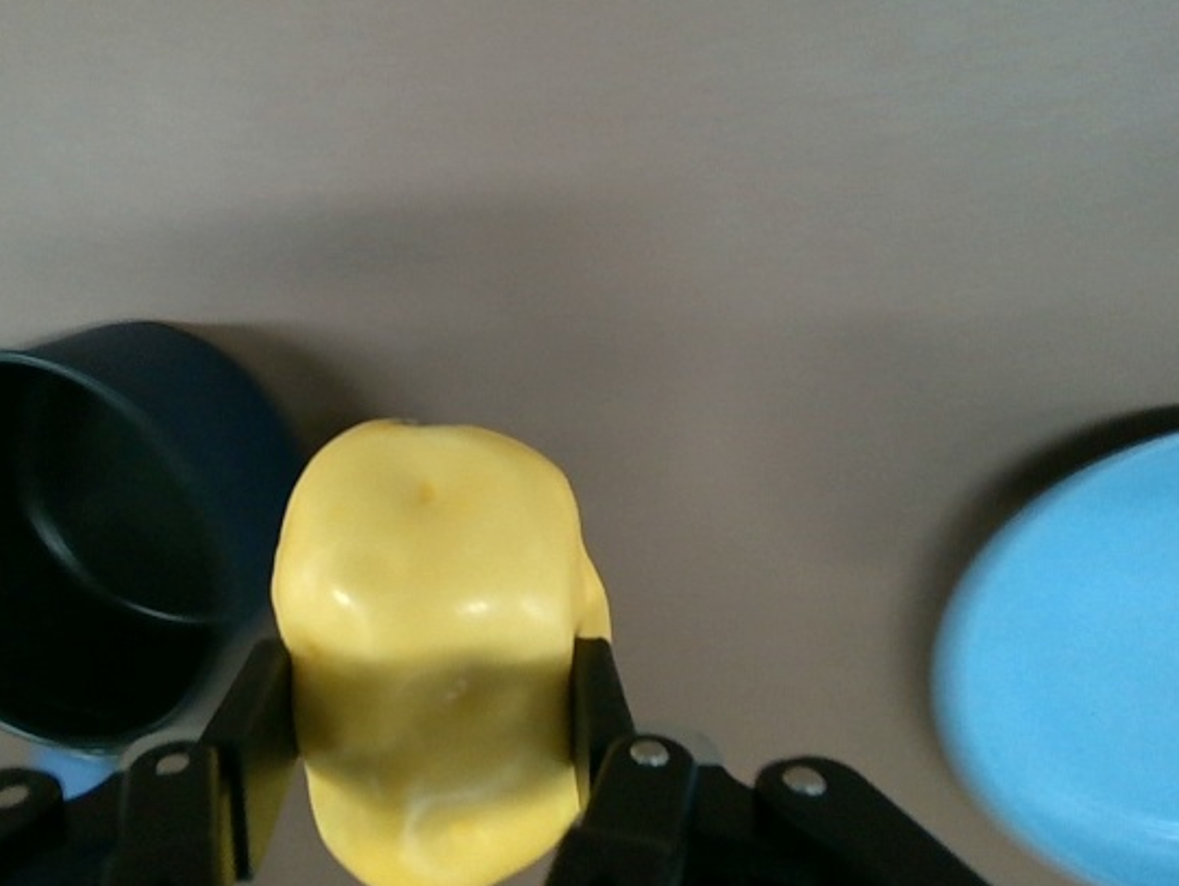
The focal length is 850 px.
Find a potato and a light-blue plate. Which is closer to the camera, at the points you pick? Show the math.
Potato: at (429, 651), depth ≈ 14.1 cm
Light-blue plate: at (1069, 673), depth ≈ 31.6 cm
Compare the depths: 14.1 < 31.6
Closer to the camera: potato
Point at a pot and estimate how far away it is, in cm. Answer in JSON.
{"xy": [48, 521], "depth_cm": 41.5}
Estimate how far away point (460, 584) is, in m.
0.144
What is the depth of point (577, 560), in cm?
16.0
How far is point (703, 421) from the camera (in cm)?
33.5
